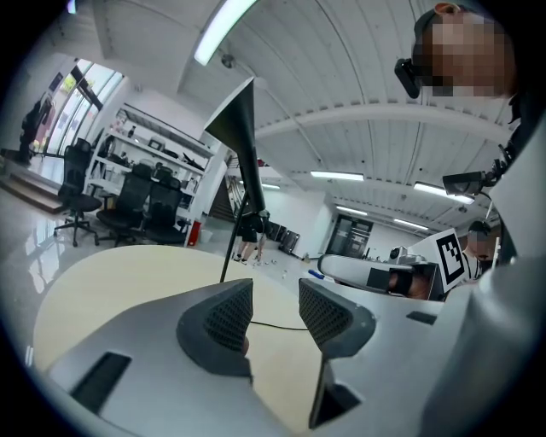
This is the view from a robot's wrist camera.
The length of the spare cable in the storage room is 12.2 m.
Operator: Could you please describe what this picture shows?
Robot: This is a wide-angle view from a gripper over a pale, rounded table in a bright workshop or office, with office chairs, shelves and people around it.
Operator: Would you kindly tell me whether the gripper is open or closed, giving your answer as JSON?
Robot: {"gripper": "open"}
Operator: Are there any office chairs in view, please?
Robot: Yes, there are office chairs on the left.
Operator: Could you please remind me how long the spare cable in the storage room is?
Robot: 12.2 m
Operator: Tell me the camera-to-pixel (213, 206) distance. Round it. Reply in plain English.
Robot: The depth is 5.2 m.
